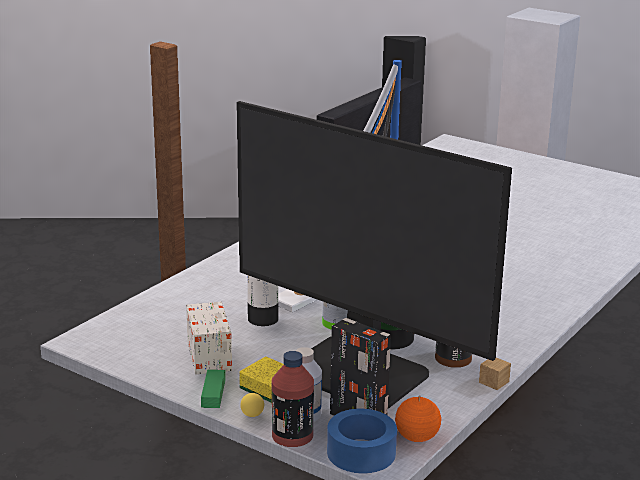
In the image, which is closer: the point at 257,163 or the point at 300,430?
the point at 300,430

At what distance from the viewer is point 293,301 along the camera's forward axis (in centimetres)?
225.7

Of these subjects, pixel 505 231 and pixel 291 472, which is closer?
pixel 505 231

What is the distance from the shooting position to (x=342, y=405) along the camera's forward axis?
6.197 feet

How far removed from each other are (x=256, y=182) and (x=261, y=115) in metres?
0.127

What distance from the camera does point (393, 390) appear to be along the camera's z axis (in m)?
1.968

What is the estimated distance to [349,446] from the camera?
174.9cm

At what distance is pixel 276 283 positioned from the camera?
207.8 centimetres

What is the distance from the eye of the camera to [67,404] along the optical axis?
3314mm

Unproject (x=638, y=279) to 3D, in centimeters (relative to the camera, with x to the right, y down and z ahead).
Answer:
(114.9, 14.2, 412.4)

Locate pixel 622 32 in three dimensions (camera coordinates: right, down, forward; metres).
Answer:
(1.149, -0.788, 4.345)

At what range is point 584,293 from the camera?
2.340m

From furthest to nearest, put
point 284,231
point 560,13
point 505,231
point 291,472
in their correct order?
point 560,13, point 291,472, point 284,231, point 505,231

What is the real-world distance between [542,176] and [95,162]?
2.111 metres

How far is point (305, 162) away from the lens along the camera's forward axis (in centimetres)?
194.2

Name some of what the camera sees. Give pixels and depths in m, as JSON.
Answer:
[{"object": "box", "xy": [359, 367], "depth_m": 1.837}, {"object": "block", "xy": [213, 389], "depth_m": 1.941}]

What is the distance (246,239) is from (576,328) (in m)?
0.677

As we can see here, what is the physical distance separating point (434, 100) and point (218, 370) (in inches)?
103.19
